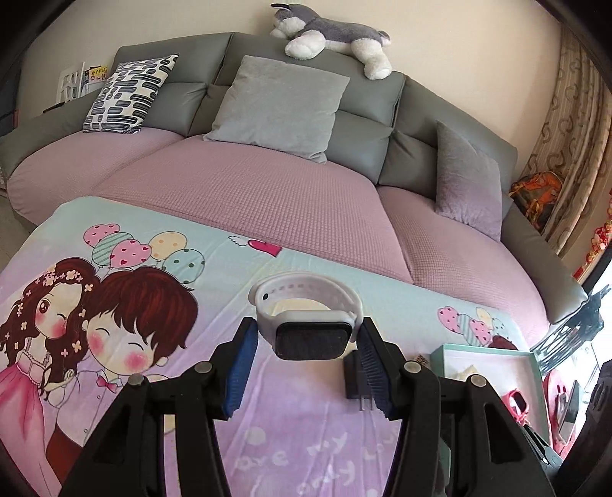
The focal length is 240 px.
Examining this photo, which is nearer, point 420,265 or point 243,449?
point 243,449

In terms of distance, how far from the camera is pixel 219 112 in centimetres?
62.0

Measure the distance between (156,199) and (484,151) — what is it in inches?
49.48

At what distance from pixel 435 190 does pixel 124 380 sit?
3.355 feet

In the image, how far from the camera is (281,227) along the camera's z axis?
414 mm

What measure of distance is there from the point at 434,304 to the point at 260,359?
306mm

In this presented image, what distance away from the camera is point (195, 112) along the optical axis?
2.427 ft

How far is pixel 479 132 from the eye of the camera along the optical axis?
750 millimetres

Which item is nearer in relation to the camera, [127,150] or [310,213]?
[310,213]

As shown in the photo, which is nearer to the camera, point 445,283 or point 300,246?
point 300,246

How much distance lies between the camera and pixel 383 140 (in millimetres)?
804

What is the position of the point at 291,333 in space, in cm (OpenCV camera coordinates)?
(-0.6, 3.2, 10.4)

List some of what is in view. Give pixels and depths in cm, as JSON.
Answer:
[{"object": "grey sofa", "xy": [268, 115], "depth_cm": 61.9}]

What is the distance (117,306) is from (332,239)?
0.363 metres

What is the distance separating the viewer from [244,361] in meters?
0.087

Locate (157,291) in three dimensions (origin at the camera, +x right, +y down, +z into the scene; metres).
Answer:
(-0.175, 0.033, 0.238)

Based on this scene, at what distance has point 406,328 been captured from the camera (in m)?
0.307

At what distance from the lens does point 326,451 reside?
17.2 centimetres
